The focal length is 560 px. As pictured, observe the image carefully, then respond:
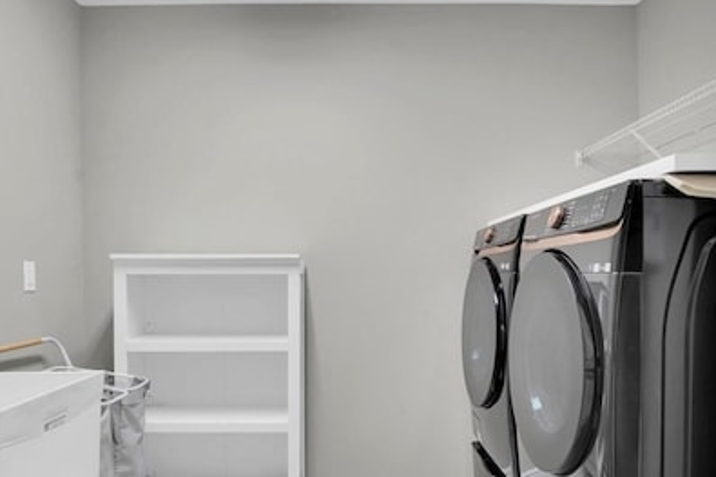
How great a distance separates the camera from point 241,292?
8.37ft

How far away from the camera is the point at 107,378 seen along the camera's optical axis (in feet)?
7.86

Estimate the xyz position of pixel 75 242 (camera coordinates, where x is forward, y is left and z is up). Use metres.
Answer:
(2.46, 1.28, -0.02)

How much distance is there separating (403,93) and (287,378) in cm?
141

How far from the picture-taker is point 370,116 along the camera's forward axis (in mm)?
2601

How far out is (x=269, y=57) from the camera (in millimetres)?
2580

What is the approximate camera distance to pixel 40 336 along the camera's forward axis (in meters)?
2.15

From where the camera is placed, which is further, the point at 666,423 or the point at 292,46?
the point at 292,46

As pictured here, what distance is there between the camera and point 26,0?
2.13 meters

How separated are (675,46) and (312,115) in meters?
1.54

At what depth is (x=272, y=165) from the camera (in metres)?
2.57

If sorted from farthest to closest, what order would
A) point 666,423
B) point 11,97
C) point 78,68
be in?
point 78,68, point 11,97, point 666,423

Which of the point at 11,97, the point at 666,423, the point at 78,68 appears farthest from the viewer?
the point at 78,68

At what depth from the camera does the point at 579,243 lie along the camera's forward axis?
1344mm

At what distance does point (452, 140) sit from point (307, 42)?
807mm

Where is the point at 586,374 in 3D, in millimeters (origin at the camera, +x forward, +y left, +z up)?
(1235, -496, -298)

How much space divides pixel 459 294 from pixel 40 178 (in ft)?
6.08

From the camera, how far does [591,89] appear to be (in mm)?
2658

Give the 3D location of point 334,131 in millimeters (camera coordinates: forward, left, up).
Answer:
(2591, 114, 493)

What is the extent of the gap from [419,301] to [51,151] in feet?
5.66

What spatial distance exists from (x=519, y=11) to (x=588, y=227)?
1697 mm

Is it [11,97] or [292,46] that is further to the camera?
[292,46]

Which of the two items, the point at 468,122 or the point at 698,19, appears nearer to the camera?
the point at 698,19
